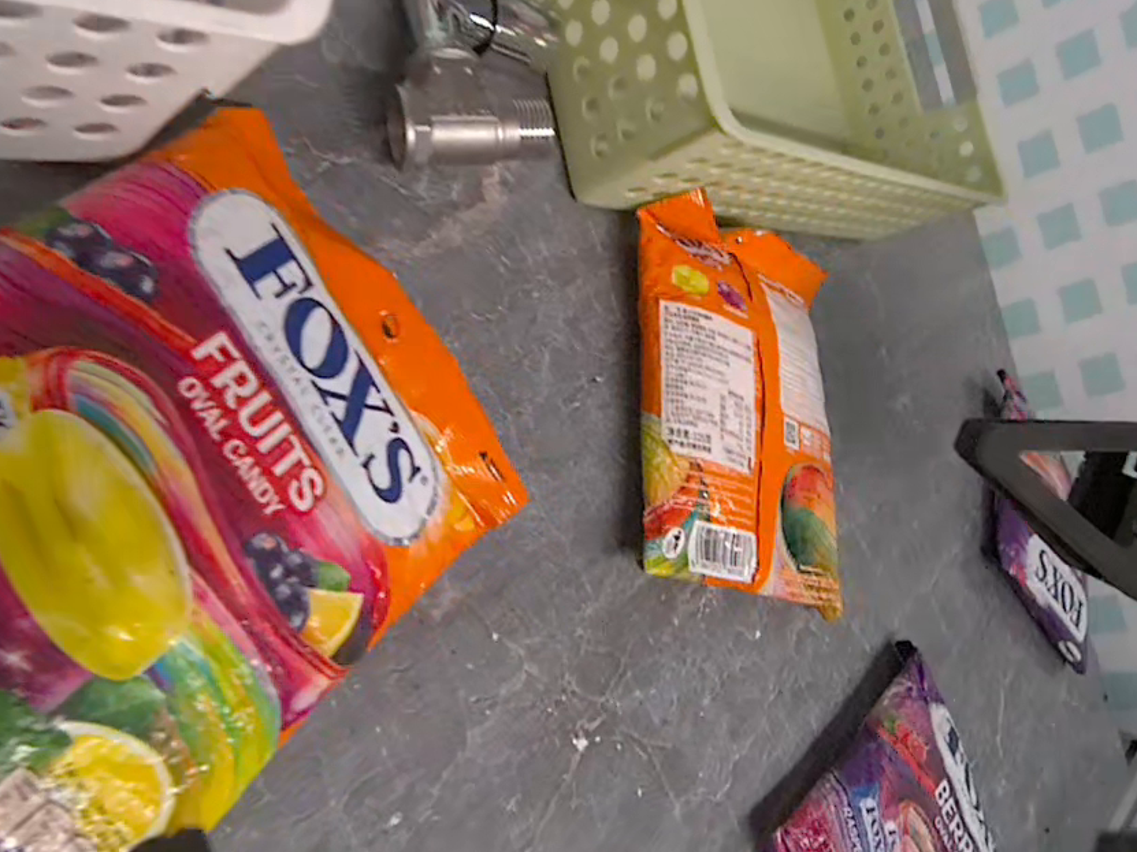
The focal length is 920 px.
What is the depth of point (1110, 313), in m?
0.750
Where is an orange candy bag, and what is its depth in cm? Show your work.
Location: (736, 431)
Edges: (734, 232), (742, 590)
Size in the image = √((742 − 734)² + (590 − 232)²) = 358 px
Physical size ≈ 15.5 cm
Distance from the camera = focal length × physical size ÷ size in the image = 920 × 15.5 ÷ 358 = 39.8 cm
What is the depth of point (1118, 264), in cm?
74.5
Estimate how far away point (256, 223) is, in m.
0.243
